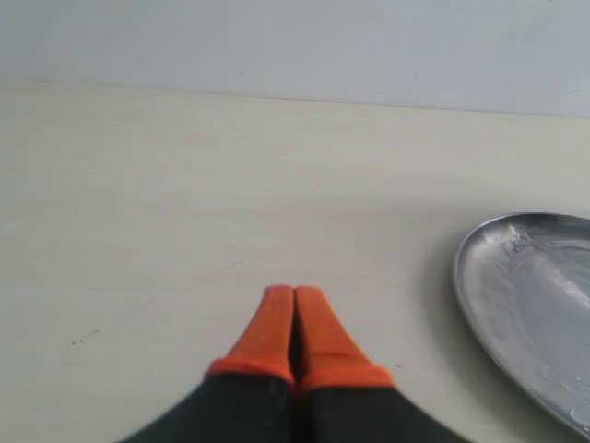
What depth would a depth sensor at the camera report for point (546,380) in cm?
Around 31 cm.
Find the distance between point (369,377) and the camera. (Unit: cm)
8 cm or so.
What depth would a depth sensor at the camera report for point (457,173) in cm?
It's roughly 53 cm from the lens.
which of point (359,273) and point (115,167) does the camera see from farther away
Point (115,167) is the farther one.
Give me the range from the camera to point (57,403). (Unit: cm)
Roughly 27 cm from the viewpoint.
